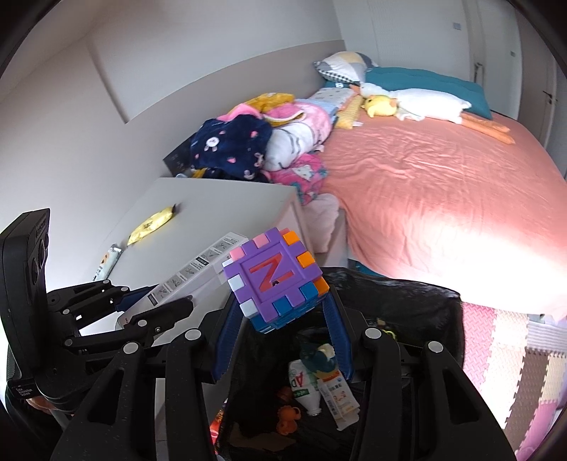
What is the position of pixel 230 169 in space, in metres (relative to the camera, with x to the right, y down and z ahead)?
(-0.149, -0.194, 0.574)

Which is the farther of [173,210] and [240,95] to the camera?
[240,95]

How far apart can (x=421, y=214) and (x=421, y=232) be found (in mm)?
62

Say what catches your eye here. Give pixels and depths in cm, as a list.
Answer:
- plastic bottle (301, 387): 38.5 cm
- orange toy (289, 418): 35.2 cm
- small carton (337, 397): 35.9 cm

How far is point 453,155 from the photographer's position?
2.378 ft

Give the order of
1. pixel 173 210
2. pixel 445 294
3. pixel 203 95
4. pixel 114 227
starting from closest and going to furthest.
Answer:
pixel 445 294
pixel 173 210
pixel 114 227
pixel 203 95

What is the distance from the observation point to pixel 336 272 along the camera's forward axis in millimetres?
350

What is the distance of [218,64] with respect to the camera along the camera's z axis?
0.639 meters

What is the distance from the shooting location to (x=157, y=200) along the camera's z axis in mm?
505

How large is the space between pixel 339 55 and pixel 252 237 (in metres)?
1.802

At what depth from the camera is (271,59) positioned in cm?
86.9

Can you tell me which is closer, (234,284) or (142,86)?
(234,284)

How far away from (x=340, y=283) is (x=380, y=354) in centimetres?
30.3

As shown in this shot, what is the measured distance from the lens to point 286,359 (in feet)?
1.424

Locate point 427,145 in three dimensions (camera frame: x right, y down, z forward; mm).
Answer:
(695, -445, 806)

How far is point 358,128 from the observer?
101.5 centimetres

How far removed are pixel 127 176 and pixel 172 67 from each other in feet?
1.326

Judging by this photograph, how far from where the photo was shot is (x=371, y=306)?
1.202 feet
